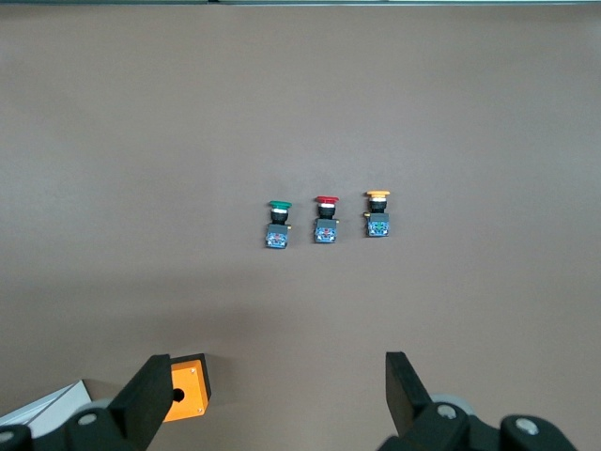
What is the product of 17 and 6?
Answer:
The product of 17 and 6 is 102.
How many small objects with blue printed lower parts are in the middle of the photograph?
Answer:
Three objects.
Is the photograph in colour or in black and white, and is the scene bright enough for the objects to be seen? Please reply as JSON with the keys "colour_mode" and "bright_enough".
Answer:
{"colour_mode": "colour", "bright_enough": true}
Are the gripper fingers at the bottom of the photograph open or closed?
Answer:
Open.
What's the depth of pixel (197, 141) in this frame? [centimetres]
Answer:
62.2
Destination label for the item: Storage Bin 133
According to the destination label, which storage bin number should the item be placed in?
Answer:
The item should be placed in storage bin 133.
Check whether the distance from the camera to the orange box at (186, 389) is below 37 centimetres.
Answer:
no
